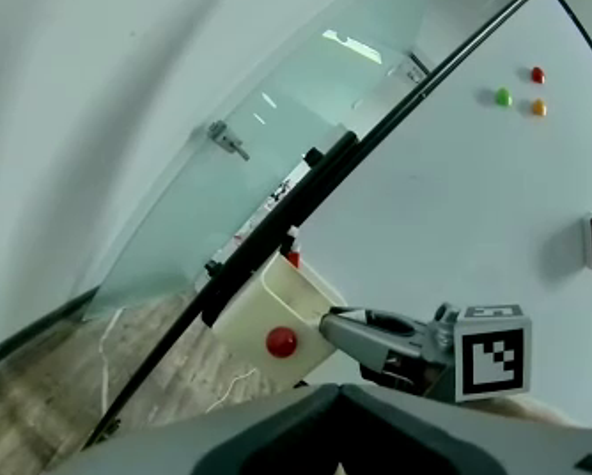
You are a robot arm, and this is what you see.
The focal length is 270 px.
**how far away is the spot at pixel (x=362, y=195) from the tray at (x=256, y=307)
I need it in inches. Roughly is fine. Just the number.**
8

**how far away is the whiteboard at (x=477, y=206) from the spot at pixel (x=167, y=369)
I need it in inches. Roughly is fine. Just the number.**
56

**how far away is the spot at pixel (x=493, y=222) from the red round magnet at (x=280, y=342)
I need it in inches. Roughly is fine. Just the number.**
14

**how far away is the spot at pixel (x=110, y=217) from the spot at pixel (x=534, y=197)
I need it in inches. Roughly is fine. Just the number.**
44

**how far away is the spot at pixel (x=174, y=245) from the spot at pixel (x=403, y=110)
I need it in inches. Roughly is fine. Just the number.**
49

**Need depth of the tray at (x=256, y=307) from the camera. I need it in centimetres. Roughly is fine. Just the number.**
26

